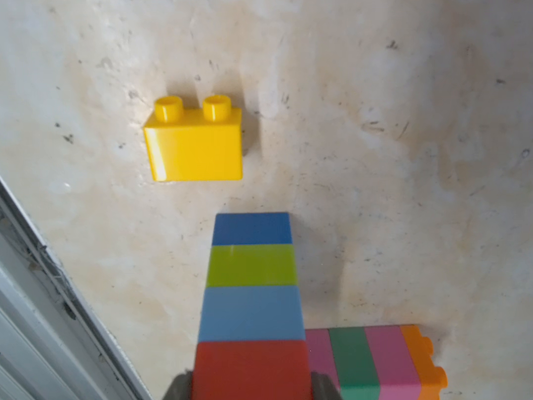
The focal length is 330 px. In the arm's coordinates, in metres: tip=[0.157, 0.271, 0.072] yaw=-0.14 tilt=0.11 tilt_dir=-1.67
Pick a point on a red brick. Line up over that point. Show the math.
Red brick: at (252, 371)
Where the gripper would land: (257, 382)
Gap right in the picture ≈ -0.001 m
Gap up in the picture ≈ 0.010 m
Picture right, in the arm's axes = (cos(yaw), sin(yaw)) = (cos(-0.14), sin(-0.14)) = (0.990, -0.140)
Picture up, in the arm's axes = (-sin(yaw), cos(yaw)) = (0.140, 0.990)
Move = gap right * picture right + gap up * picture up = -0.001 * (0.990, -0.140) + 0.010 * (0.140, 0.990) = (0.000, 0.010) m
Goal = tip + move = (0.157, 0.271) + (0.000, 0.010) = (0.157, 0.281) m
Length of the move = sqrt(0.000^2 + 0.010^2) = 0.010 m
Lined up before the move (within 0.02 m)? 0.010 < 0.02, so yes
